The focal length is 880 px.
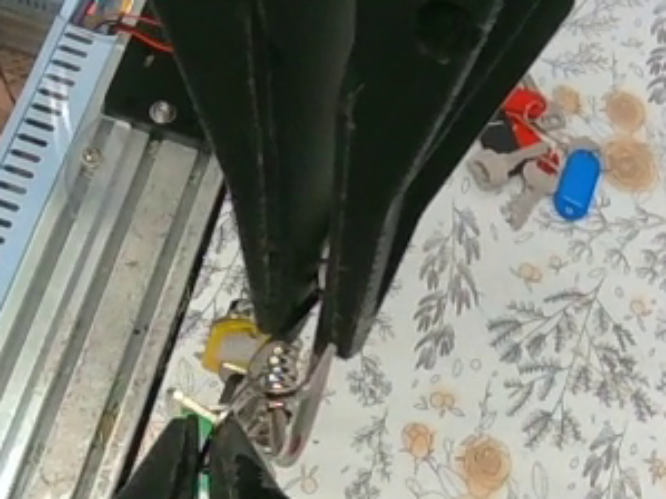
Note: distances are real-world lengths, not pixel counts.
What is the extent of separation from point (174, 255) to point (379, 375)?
0.432 ft

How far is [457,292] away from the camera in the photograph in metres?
0.52

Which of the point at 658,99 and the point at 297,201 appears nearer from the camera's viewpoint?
the point at 297,201

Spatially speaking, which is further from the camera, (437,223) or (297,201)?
(437,223)

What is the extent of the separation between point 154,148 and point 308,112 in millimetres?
393

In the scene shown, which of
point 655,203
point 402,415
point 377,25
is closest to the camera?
point 377,25

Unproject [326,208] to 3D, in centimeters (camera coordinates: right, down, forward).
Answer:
(-0.1, -0.7, 14.9)

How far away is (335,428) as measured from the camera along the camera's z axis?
0.47 m

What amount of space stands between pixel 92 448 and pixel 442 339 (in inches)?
8.00

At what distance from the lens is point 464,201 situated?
1.781 feet

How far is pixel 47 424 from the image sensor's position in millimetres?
429

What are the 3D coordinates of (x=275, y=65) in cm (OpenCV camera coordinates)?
(-0.8, -2.5, 12.2)

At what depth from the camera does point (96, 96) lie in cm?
51.5

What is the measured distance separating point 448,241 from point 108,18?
0.816 ft

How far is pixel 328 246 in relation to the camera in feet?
0.48

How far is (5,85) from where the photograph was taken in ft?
1.65

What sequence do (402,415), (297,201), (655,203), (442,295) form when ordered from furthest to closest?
(655,203), (442,295), (402,415), (297,201)

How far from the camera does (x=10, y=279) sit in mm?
456

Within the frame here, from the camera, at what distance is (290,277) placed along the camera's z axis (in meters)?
0.15

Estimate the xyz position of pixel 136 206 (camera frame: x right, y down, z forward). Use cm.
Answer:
(-11.2, -2.5, 49.2)

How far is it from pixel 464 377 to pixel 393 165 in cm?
38.2

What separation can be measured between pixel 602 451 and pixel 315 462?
0.16 metres
